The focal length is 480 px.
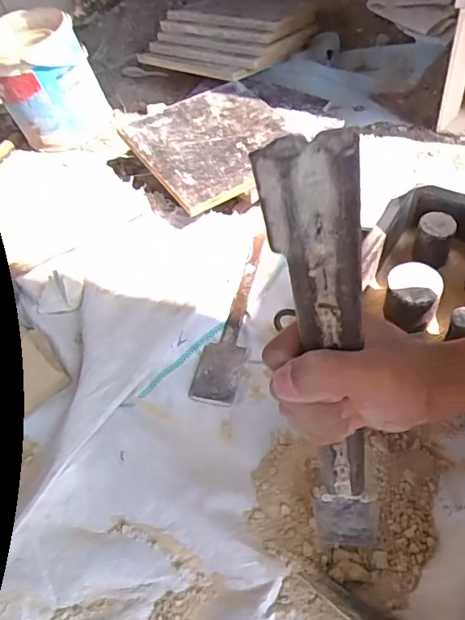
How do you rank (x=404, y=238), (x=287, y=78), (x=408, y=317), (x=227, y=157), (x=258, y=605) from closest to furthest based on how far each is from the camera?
(x=258, y=605), (x=408, y=317), (x=404, y=238), (x=227, y=157), (x=287, y=78)

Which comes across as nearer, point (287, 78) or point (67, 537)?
point (67, 537)

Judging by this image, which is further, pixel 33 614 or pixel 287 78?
pixel 287 78

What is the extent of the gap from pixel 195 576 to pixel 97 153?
696 millimetres

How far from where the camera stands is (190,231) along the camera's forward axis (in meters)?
0.744

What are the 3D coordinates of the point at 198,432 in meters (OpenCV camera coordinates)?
(-0.038, 0.144, 0.581)

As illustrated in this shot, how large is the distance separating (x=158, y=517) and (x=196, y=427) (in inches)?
4.15

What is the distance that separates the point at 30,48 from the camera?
2.731 ft

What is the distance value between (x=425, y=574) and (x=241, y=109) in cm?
70.5

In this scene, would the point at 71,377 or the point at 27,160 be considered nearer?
the point at 71,377

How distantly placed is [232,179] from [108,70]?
1.670 ft

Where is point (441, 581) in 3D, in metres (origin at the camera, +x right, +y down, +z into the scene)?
(0.194, 0.251, 0.441)

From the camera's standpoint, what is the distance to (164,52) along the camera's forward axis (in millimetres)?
904

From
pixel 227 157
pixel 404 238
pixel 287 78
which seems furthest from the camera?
pixel 287 78

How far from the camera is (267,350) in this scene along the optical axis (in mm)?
250

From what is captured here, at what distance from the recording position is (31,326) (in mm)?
697

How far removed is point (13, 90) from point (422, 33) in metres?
0.786

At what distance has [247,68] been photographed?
0.862m

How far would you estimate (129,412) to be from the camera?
59.6 cm

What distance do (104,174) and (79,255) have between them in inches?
6.82

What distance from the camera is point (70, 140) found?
900mm

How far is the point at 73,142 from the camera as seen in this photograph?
2.967ft

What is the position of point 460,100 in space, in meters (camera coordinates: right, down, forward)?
(0.373, -0.343, 0.749)
